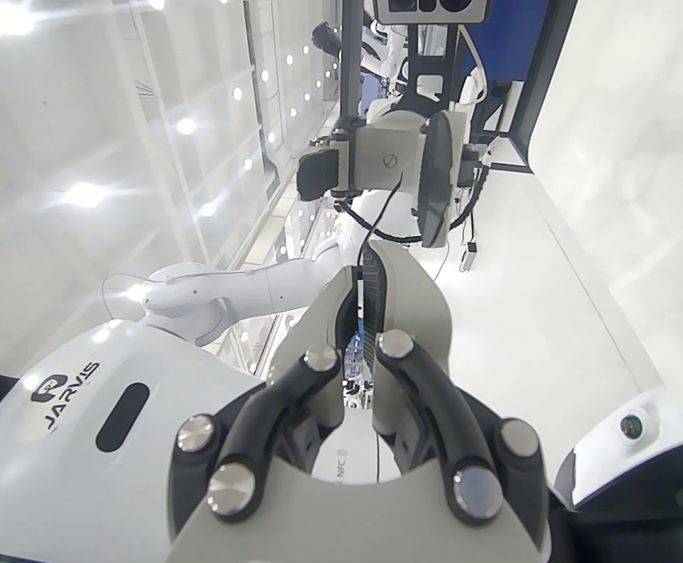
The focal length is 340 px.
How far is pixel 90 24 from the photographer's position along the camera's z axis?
9.552 feet

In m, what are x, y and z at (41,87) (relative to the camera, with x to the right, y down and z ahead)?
(-2.605, -1.679, 2.726)

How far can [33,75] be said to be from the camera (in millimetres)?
2648

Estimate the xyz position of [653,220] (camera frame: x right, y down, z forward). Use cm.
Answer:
(29.6, -5.7, 29.0)

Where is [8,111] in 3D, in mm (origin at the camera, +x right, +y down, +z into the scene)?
(-2737, -1388, 2566)

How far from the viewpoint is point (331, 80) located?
6638mm

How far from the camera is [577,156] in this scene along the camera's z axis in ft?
1.33

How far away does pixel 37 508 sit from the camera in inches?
10.91

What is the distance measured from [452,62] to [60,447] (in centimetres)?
45.6

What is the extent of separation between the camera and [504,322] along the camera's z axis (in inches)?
75.67

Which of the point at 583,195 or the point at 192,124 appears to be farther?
the point at 192,124

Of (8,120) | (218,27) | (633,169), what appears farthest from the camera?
(218,27)

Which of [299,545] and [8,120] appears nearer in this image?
[299,545]

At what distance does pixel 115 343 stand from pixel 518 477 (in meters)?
0.44

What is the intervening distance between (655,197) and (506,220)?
193.7 centimetres

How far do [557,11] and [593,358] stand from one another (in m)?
1.23

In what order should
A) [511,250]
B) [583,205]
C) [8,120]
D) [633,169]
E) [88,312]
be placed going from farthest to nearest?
[88,312] → [8,120] → [511,250] → [583,205] → [633,169]

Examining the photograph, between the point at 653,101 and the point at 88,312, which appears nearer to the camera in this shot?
the point at 653,101

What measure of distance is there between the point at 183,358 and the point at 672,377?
49.0 centimetres

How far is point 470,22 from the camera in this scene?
0.17 m

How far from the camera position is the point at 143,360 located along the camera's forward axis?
0.38 m

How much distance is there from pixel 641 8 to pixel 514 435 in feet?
1.61

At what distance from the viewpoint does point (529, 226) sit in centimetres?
174.2
